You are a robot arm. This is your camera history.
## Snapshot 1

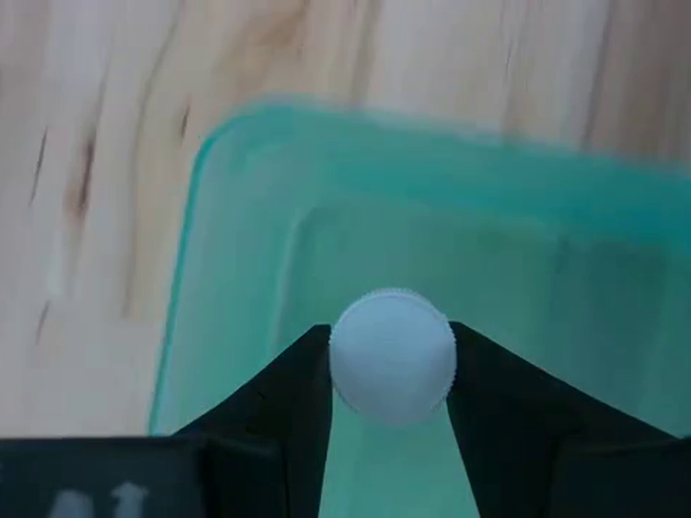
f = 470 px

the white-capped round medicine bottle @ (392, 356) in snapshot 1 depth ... 3.5 in.
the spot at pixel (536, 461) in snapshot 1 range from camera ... 2.4 in.
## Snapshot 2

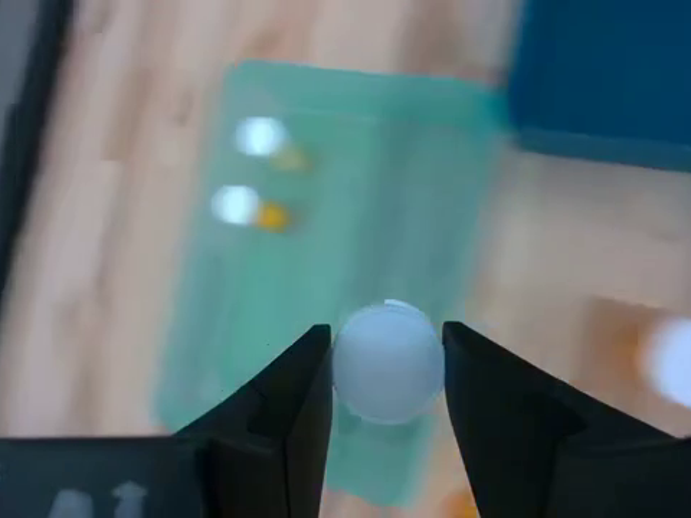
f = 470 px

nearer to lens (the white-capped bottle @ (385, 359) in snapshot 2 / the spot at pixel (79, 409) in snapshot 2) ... The white-capped bottle @ (385, 359) in snapshot 2.
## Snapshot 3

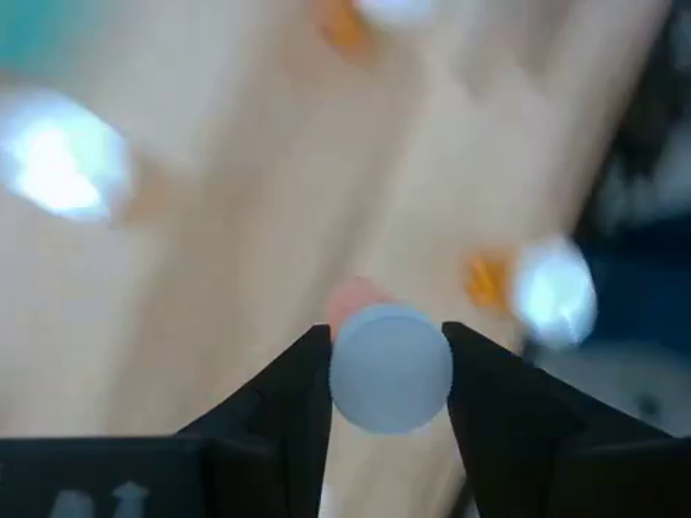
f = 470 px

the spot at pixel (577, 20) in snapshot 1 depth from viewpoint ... 6.2 in.
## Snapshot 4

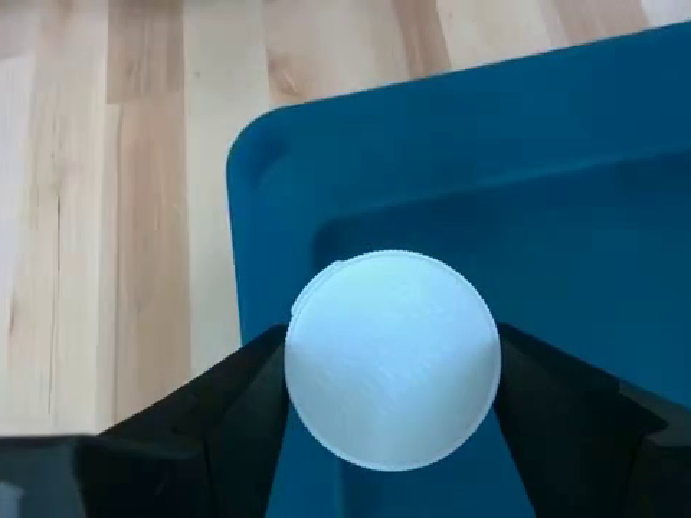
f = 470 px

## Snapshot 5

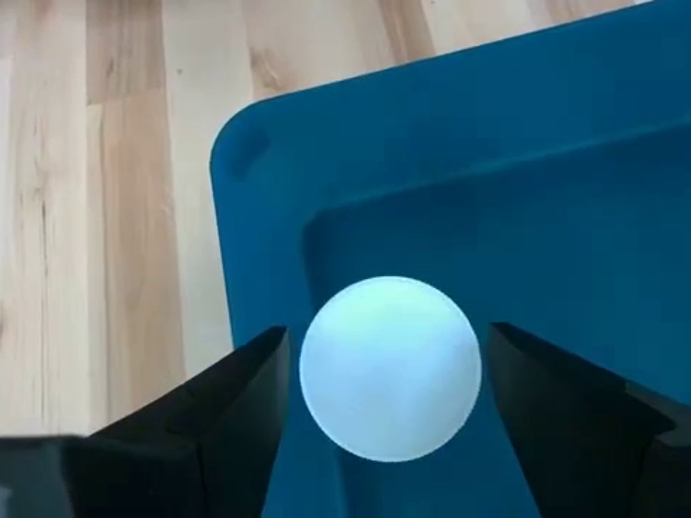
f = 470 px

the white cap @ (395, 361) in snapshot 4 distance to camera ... 3.7 in.
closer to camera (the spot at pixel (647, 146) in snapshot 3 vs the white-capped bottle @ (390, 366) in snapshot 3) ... The white-capped bottle @ (390, 366) in snapshot 3.
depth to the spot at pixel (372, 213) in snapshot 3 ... 11.4 in.
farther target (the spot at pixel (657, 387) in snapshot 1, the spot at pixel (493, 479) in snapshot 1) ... The spot at pixel (657, 387) in snapshot 1.
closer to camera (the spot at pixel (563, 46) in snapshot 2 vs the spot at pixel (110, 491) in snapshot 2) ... The spot at pixel (110, 491) in snapshot 2.
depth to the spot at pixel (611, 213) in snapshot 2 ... 12.2 in.
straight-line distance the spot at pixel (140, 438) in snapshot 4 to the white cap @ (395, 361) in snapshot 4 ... 2.0 in.
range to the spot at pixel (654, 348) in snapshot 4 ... 6.8 in.
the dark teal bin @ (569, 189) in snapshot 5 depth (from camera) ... 7.6 in.
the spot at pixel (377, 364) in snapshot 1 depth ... 3.5 in.
